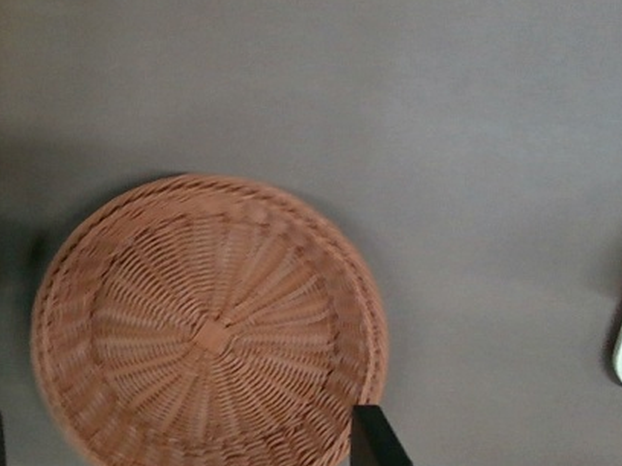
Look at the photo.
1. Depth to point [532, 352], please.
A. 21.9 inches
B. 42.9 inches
A
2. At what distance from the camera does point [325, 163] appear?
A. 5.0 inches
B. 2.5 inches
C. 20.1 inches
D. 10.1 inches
C
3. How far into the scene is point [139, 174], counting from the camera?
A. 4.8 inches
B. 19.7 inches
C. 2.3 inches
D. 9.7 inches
B
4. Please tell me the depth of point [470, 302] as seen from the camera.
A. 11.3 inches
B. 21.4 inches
B
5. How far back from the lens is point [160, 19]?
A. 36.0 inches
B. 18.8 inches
B
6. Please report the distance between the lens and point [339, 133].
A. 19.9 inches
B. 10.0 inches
A
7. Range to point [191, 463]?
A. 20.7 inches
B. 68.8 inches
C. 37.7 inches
A
